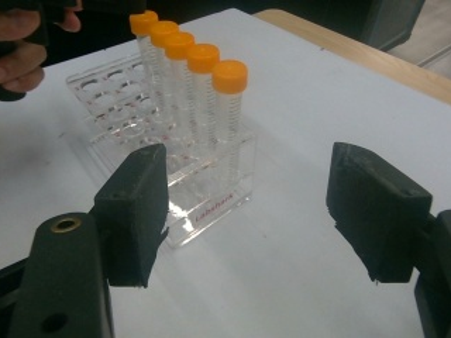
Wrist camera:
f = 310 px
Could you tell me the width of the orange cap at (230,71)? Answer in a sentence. The orange cap at (230,71) measures 0.8in across.
